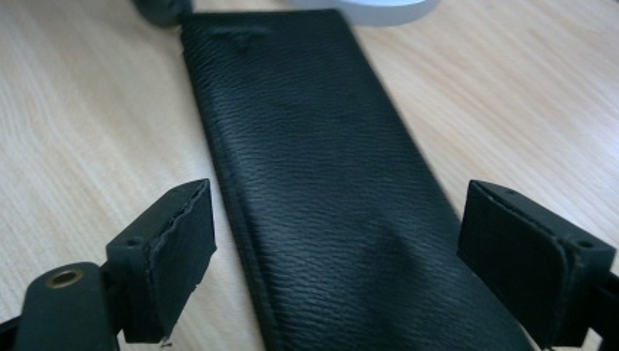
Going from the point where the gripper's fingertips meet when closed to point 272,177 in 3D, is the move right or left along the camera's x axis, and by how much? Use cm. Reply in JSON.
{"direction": "left", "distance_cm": 2.4}

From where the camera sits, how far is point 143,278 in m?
0.062

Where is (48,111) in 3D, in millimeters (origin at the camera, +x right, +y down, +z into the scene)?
(-114, -28, 139)

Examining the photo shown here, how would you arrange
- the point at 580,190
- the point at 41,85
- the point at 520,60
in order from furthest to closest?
the point at 520,60, the point at 580,190, the point at 41,85

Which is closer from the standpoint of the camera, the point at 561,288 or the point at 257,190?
the point at 561,288

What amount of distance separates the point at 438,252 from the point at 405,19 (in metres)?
0.163

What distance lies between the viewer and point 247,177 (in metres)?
0.132

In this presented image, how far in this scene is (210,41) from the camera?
0.159 m

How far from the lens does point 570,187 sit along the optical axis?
18.0cm

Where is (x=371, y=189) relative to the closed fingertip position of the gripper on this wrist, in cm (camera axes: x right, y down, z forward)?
(1.9, 0.0, 2.9)

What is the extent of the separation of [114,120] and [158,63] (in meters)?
0.039

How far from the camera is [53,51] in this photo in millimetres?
152

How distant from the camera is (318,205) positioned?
0.133 metres

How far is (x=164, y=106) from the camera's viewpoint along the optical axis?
15.1cm

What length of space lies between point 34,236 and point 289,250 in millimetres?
95

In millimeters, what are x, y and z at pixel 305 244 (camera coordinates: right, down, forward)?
(-1, 27, 125)

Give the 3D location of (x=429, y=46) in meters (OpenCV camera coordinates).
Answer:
(0.081, -0.086, 0.211)

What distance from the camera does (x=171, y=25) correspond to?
170 millimetres

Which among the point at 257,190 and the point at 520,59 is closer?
the point at 257,190

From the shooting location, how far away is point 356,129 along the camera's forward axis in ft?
0.506

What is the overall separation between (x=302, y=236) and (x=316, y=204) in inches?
0.59

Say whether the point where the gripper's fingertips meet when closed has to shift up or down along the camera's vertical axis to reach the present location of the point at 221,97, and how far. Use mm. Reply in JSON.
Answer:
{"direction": "up", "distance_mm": 43}

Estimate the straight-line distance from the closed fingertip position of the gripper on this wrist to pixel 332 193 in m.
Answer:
0.024

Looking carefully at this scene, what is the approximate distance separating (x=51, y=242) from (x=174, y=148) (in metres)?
0.057

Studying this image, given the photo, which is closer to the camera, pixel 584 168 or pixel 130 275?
pixel 130 275

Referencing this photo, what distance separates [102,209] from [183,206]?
69 mm

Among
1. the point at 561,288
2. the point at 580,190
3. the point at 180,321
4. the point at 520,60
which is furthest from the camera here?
the point at 520,60
